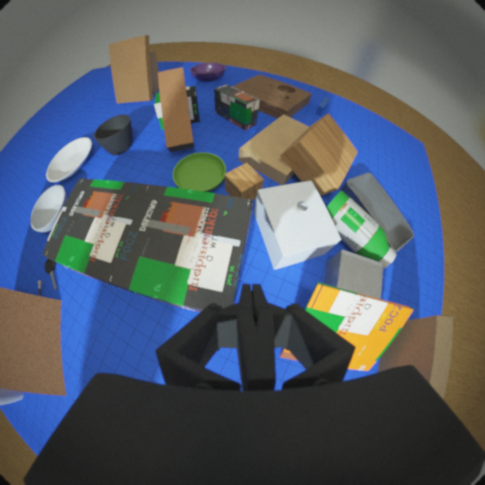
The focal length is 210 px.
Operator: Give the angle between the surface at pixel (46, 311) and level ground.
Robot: 46 deg
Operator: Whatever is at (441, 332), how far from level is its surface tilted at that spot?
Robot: 1 deg
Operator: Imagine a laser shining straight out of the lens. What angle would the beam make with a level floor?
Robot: 67 deg
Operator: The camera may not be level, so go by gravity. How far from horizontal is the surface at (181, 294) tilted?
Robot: 0 deg
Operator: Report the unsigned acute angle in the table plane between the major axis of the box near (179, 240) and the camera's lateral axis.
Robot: 11 deg
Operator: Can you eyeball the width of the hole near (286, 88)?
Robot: 4.3 cm
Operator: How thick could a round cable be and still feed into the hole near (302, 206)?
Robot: 1.3 cm
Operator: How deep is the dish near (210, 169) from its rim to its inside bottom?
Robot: 1.3 cm
